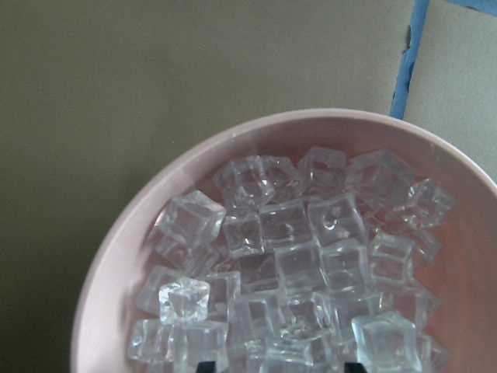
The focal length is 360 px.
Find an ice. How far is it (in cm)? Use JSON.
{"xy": [385, 336], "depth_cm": 16.4}
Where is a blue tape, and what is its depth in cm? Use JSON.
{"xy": [402, 81], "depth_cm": 24.8}
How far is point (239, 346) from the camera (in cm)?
18.3
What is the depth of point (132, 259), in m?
0.172
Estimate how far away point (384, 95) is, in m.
0.247
